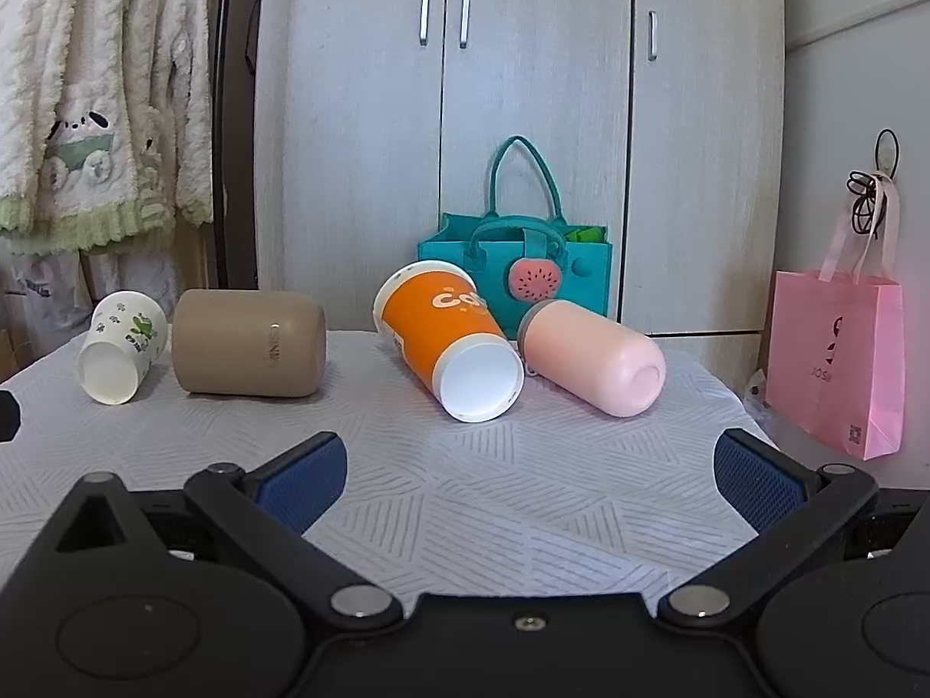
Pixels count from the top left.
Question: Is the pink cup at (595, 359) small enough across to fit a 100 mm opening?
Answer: Yes.

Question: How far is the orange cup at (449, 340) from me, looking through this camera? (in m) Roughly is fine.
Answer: 0.37 m.

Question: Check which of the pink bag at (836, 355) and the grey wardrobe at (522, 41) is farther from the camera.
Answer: The grey wardrobe.

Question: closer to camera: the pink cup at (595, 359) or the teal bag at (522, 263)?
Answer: The pink cup.

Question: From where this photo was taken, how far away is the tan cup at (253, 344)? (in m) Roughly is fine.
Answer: 0.35 m.

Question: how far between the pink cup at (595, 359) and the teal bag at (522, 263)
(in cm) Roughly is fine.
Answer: 47 cm.

